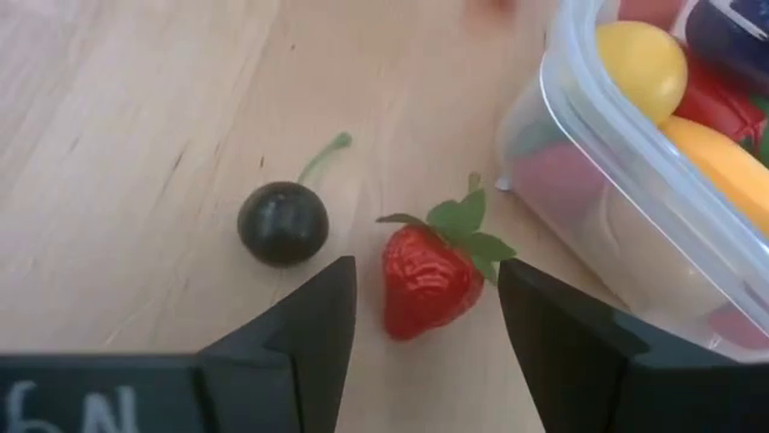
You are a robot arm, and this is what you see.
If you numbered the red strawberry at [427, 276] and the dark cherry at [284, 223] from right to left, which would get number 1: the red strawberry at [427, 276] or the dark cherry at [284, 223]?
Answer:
The red strawberry
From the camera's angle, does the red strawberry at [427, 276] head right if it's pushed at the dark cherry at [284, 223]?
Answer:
No
